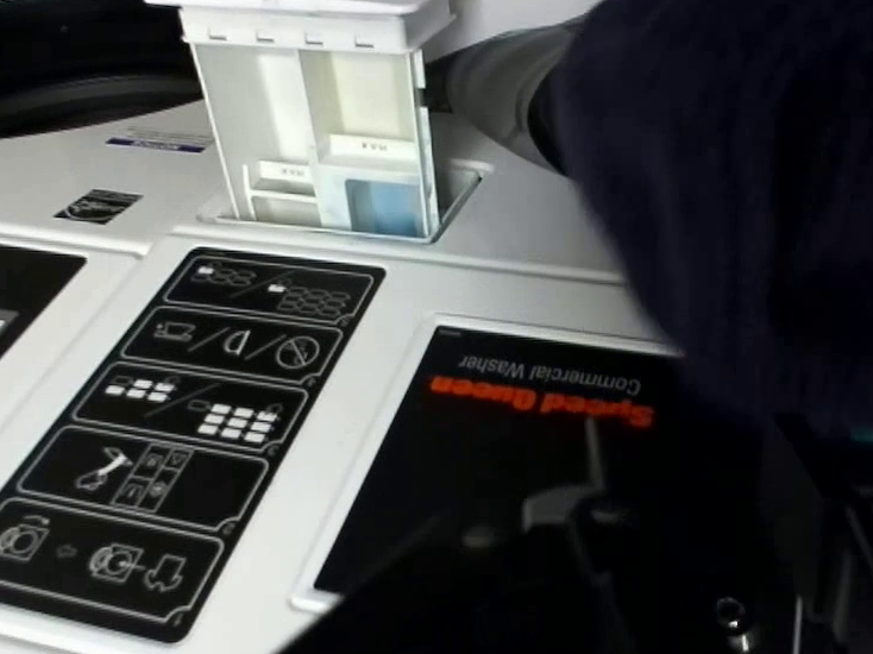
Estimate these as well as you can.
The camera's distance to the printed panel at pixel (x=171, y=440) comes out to 36.5 cm.
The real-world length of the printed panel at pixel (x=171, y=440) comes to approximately 19.6 cm.
